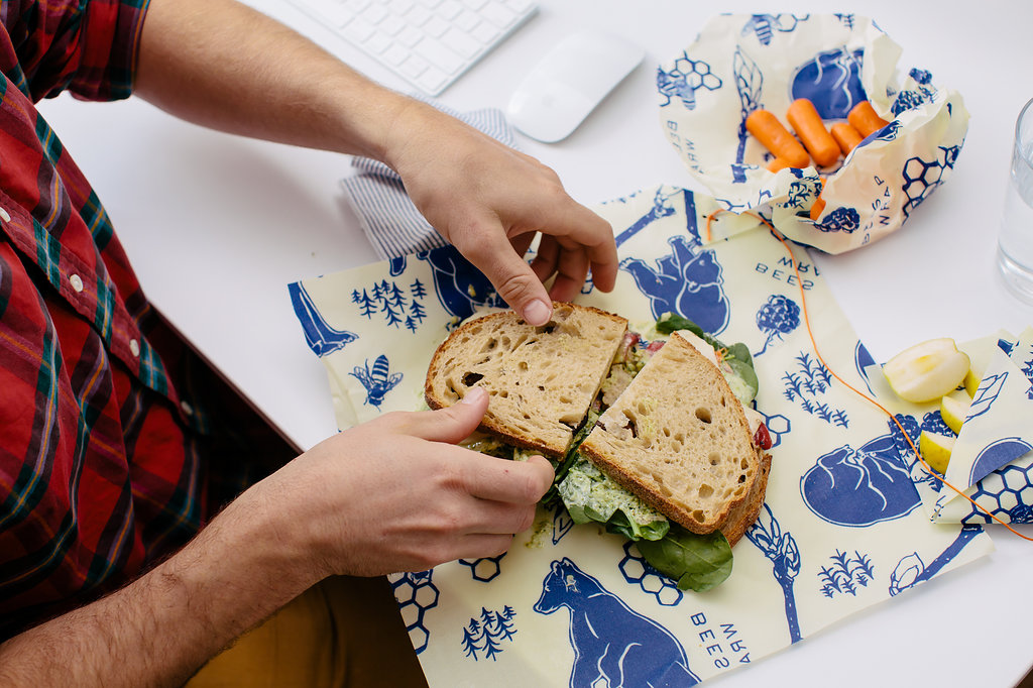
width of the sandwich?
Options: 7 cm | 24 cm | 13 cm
13 cm
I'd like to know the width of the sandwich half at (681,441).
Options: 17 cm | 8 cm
8 cm
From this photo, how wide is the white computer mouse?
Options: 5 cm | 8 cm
5 cm
